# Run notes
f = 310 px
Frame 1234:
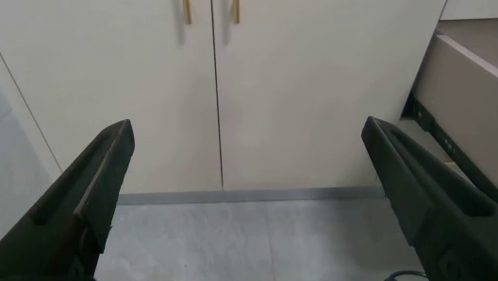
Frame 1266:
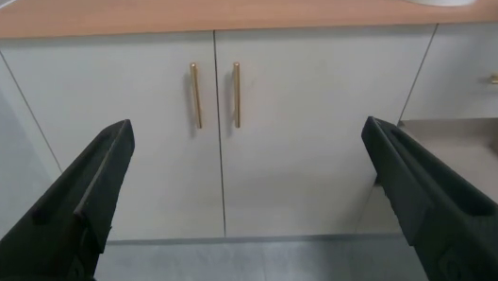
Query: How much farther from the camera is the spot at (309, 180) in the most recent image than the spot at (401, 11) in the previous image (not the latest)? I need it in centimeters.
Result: 25.0 cm
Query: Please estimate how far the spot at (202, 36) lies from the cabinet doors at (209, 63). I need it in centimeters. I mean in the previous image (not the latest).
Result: 5.2 cm
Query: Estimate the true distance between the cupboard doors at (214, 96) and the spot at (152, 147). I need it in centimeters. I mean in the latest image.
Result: 18.9 cm
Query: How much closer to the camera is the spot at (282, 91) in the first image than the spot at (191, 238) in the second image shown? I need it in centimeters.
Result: 30.6 cm
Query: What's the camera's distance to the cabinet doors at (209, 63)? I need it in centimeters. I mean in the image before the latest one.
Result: 55.6 cm
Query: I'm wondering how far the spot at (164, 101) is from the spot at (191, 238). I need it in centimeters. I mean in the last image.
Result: 49.3 cm
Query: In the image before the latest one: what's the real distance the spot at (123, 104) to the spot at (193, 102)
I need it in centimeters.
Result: 13.8 cm
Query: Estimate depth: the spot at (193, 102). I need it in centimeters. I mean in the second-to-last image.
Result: 60.7 cm
